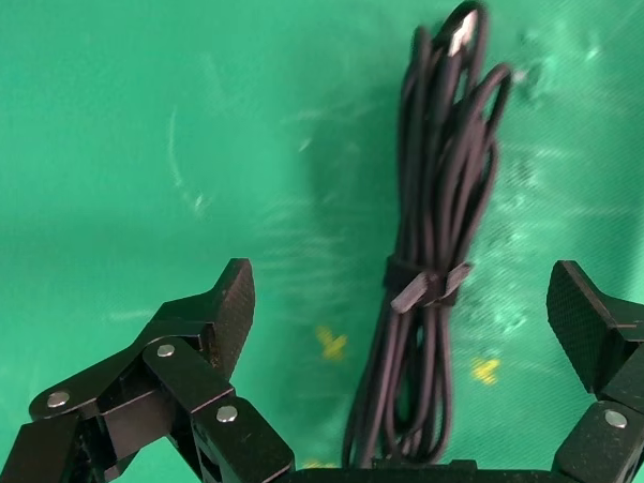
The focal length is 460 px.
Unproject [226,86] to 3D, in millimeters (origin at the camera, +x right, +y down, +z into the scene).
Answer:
(-32, -54, 164)

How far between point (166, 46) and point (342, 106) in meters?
0.063

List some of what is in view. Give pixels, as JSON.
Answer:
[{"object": "thin black data cable", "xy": [434, 262]}]

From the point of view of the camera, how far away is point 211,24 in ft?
0.528

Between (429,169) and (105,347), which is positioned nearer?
(429,169)

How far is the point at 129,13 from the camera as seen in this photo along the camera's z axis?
16.4 cm

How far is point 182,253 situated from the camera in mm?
180

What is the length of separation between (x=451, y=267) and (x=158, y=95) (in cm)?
11.7

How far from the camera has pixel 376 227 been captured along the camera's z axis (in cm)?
16.8

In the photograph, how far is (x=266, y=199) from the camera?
172mm

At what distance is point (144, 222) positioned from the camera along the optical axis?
7.04 inches

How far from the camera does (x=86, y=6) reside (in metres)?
0.165

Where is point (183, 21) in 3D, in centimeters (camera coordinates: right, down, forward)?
(-4.6, -7.4, 16.2)

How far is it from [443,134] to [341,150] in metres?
0.041

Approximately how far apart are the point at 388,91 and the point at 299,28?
0.037 metres

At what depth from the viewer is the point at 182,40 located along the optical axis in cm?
16.3
